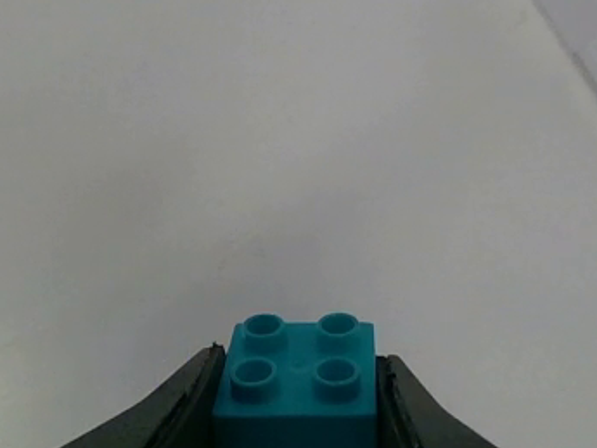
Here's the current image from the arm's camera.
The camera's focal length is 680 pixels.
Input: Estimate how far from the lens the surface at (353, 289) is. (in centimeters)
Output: 37.2
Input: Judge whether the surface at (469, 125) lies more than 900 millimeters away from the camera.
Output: nope
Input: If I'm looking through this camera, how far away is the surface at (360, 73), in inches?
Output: 15.8
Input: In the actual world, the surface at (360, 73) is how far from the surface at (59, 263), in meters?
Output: 0.199
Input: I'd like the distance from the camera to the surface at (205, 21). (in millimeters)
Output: 372
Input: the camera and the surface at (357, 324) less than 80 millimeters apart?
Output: nope
